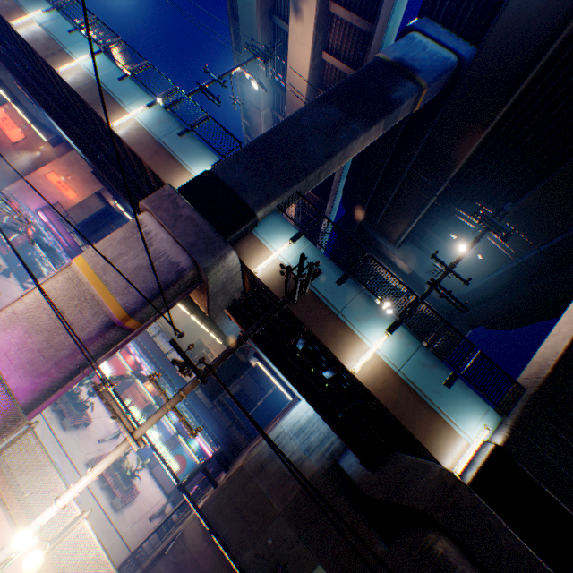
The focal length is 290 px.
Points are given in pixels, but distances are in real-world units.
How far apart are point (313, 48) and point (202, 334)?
4399cm

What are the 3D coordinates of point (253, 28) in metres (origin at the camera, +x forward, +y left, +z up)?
(21.28, 2.43, 19.19)

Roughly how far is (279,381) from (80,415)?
55.2 ft

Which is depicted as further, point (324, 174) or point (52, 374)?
point (324, 174)

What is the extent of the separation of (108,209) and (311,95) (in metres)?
39.8

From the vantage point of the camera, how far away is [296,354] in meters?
13.3

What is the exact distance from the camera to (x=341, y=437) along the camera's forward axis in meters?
12.5

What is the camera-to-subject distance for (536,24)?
1166 cm

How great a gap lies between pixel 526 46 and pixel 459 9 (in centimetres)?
455

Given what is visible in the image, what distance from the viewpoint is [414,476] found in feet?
30.7

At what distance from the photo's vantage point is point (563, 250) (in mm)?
16094

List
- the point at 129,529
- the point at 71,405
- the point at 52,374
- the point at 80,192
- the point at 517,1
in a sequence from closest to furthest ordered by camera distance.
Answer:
the point at 52,374, the point at 517,1, the point at 129,529, the point at 71,405, the point at 80,192

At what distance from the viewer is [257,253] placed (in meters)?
11.3

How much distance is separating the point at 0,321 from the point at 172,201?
686 centimetres

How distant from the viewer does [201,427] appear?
21.9 ft

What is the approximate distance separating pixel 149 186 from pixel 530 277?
2434cm

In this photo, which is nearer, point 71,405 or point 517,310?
point 517,310

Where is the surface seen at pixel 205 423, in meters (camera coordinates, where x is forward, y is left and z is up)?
(27.62, 7.81, -13.25)

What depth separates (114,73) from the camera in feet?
48.0

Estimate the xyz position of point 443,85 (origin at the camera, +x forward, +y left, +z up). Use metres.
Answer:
(15.36, -8.42, 10.78)

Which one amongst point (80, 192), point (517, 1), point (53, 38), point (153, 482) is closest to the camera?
point (517, 1)

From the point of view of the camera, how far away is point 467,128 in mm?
16078

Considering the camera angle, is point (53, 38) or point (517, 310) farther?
point (517, 310)
